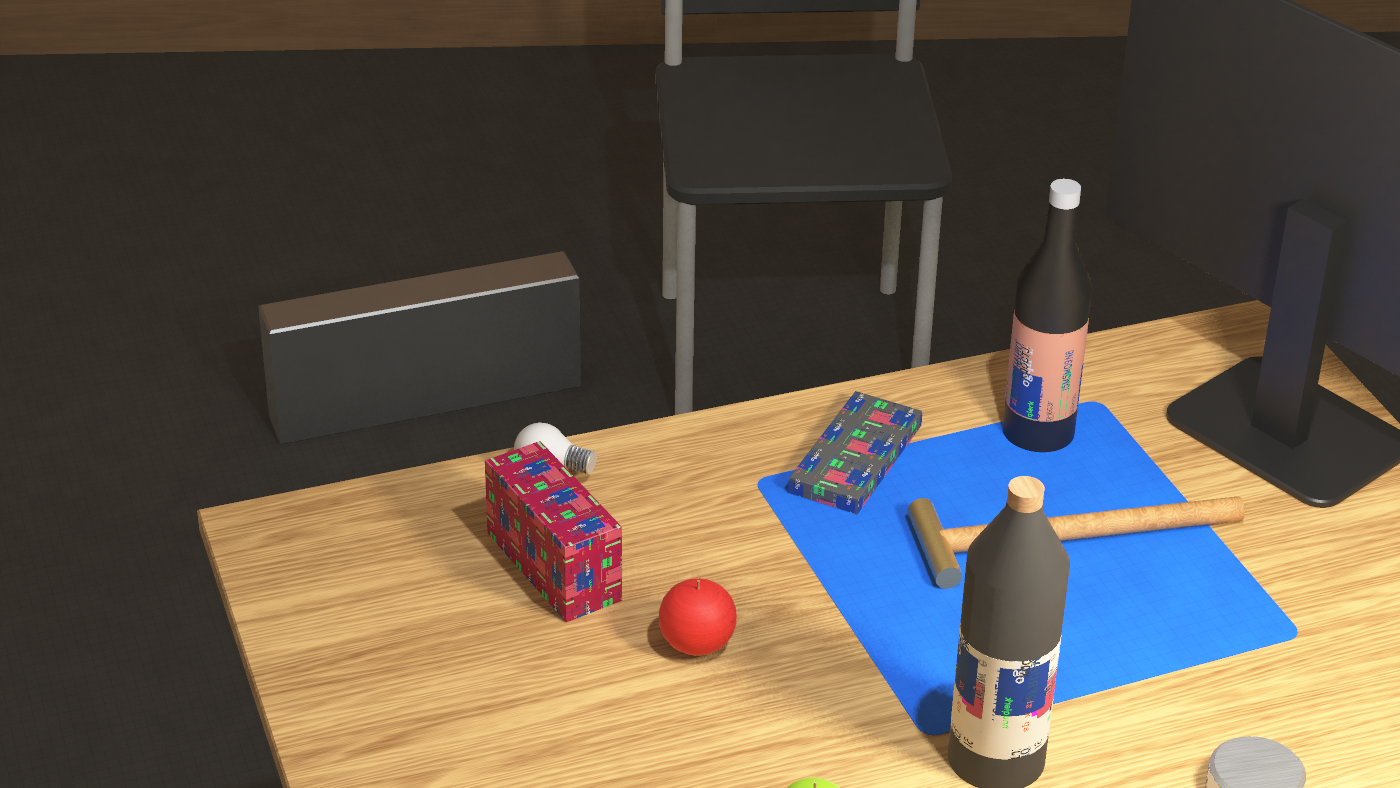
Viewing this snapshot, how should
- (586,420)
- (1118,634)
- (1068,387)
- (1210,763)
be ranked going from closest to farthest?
(1210,763) → (1118,634) → (1068,387) → (586,420)

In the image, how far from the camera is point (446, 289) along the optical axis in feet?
14.07

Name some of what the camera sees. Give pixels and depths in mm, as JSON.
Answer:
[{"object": "box", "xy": [554, 531], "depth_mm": 2544}, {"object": "hammer", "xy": [1066, 527], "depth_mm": 2675}]

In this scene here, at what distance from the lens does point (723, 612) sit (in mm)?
2512

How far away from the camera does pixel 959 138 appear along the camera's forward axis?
5127 millimetres

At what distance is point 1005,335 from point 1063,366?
1.86 metres

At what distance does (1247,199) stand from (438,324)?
1.82 metres

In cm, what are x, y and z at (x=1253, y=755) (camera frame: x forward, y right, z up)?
(239.8, 49.2, -32.1)

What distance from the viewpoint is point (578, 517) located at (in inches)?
100.86

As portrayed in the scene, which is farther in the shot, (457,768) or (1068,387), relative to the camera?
(1068,387)

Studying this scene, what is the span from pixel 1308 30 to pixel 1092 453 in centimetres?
49.4

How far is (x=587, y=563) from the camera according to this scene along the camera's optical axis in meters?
2.55

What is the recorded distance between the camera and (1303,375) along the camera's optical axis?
108.37 inches

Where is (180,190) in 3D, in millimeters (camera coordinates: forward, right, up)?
(4931, -950, 372)

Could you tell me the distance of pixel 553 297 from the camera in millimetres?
4331

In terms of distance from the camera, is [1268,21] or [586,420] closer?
[1268,21]

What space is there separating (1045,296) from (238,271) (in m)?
2.33

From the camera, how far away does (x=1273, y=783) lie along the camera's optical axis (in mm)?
2370
